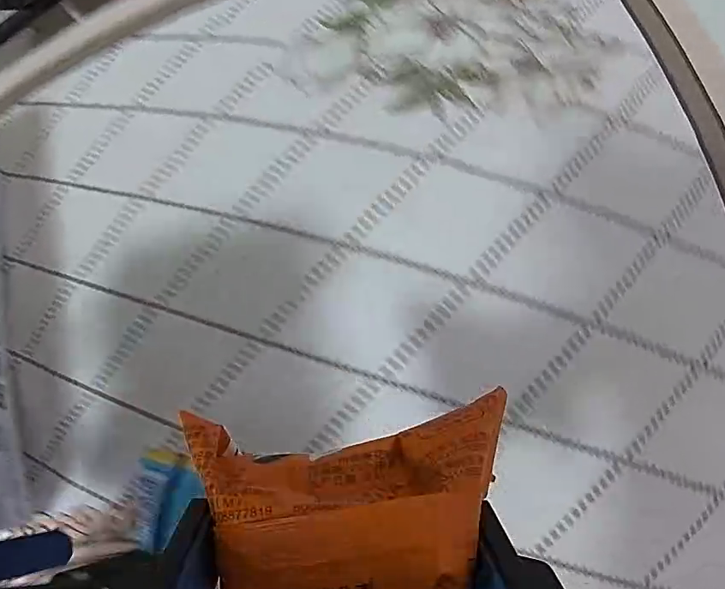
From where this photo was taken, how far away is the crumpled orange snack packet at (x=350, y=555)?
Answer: roughly 9.1 cm
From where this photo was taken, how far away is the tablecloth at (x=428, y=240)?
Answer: roughly 25.7 cm
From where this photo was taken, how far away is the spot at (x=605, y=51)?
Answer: roughly 26.4 cm
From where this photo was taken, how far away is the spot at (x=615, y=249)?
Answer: roughly 24.3 cm
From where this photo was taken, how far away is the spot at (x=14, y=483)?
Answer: roughly 24.4 cm
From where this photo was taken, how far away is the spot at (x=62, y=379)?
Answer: roughly 27.3 cm
